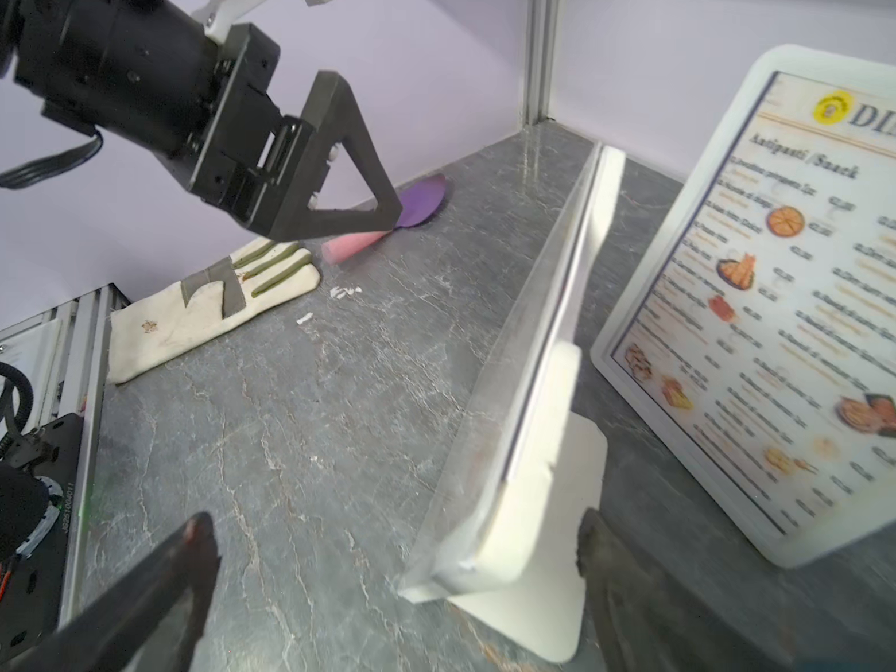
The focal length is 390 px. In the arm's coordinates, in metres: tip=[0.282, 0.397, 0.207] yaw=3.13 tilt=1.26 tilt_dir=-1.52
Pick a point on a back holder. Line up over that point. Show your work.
Back holder: at (772, 317)
Spot straight below the gripper: (457, 655)
Gap right in the picture ~ 0.193 m
Gap up in the picture ~ 0.120 m
Picture right, in the arm's axes = (cos(yaw), sin(yaw)) = (cos(3.13), sin(3.13)) = (-1.000, 0.012)
Picture up, in the arm's axes = (-sin(yaw), cos(yaw)) = (-0.012, -1.000)
Move = gap right * picture right + gap up * picture up = 0.193 * (-1.000, 0.012) + 0.120 * (-0.012, -1.000) = (-0.194, -0.118) m
New position = tip + move = (0.282, 0.397) + (-0.194, -0.118) = (0.088, 0.279) m
Distance to move = sqrt((-0.194)**2 + (-0.118)**2) = 0.227 m
Lined up to begin with (within 0.02 m)? 0.227 >= 0.02, so no
